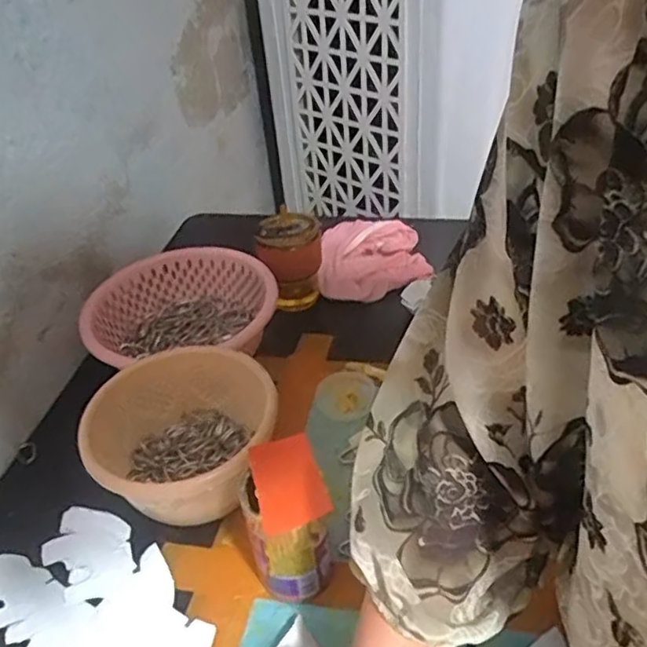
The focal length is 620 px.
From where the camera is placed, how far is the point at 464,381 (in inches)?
13.61

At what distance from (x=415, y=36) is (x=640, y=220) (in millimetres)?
833

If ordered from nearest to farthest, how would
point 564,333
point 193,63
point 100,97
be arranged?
point 564,333 < point 100,97 < point 193,63

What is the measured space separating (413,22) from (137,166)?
470 mm

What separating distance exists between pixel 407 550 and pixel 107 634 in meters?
0.30

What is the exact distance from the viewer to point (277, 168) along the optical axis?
1.35 meters

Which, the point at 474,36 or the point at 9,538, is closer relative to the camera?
the point at 9,538

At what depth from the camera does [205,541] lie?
58.2 centimetres

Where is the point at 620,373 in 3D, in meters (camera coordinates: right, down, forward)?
(0.116, 0.019, 0.243)

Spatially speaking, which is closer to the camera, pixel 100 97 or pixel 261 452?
pixel 261 452

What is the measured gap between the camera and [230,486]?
1.749 feet

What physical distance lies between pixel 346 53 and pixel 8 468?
820mm

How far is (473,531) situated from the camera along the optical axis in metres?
0.35

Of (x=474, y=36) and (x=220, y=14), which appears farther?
(x=220, y=14)

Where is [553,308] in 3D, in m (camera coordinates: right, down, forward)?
(0.105, -0.007, 0.284)

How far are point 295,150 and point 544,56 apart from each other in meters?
1.03

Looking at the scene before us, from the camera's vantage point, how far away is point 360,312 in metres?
0.81

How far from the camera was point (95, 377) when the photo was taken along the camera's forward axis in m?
0.77

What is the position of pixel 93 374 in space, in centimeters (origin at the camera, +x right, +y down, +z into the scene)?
(-28.5, 6.3, 77.1)

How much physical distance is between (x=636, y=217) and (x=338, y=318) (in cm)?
58.3

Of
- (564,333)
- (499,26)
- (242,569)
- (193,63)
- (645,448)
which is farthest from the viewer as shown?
(193,63)

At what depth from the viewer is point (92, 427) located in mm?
577

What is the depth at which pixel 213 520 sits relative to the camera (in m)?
0.58
